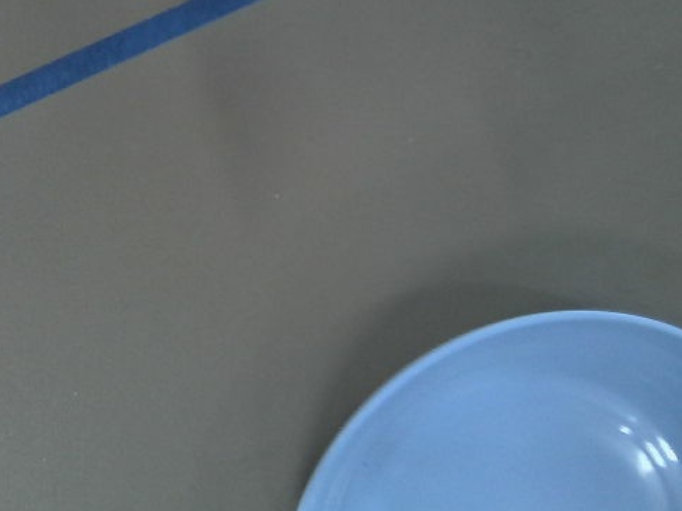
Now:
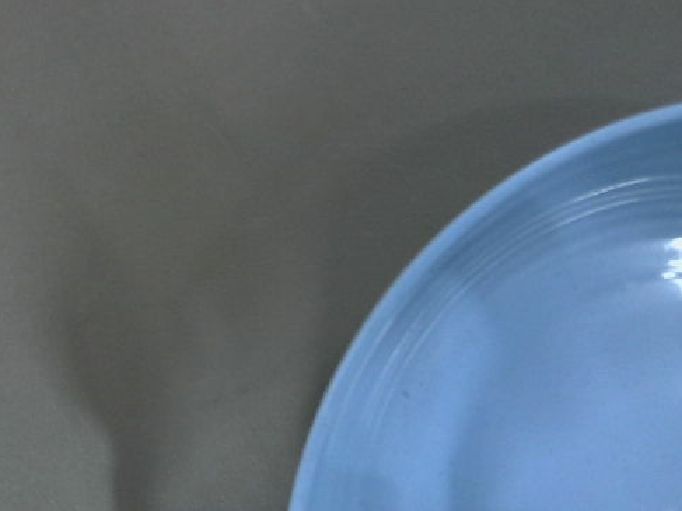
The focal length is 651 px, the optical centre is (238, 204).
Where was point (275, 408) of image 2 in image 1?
[281, 466]
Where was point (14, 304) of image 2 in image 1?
[122, 391]
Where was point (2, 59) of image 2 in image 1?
[127, 239]
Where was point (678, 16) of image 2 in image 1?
[562, 234]
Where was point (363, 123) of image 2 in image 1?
[352, 291]
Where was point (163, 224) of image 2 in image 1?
[220, 347]
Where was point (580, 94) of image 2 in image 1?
[493, 280]
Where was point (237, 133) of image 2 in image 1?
[271, 293]
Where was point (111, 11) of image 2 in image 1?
[198, 213]
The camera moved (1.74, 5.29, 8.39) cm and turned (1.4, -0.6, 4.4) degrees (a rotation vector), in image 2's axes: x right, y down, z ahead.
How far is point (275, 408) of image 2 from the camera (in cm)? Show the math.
Same point in image 1: (281, 466)
Lens distortion: small
Corrected for the turn = (281, 466) rotated by (-1.4, 0.6, -4.4) degrees = (309, 481)
Disparity in y = 481 - 408 = 73 px
Pixels from centre = 481 - 204 = 277 px
Depth = (focal length * move down - pixels from centre * move ahead) / disparity = (651 * 5.29 - 277 * 8.39) / 73 = (3443.79 - 2324.03) / 73 = 1119.76 / 73 = 15.3 cm
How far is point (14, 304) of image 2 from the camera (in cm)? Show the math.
Same point in image 1: (122, 391)
Lens distortion: small
Corrected for the turn = (122, 391) rotated by (-1.4, 0.6, -4.4) degrees = (144, 416)
Disparity in x = 144 - 14 = 130 px
Pixels from centre = 144 - 238 = -94 px
Depth = (focal length * move right - pixels from centre * move ahead) / disparity = (651 * 1.74 - (-94) * 8.39) / 130 = (1132.74 - (-788.66)) / 130 = 1921.4 / 130 = 14.8 cm
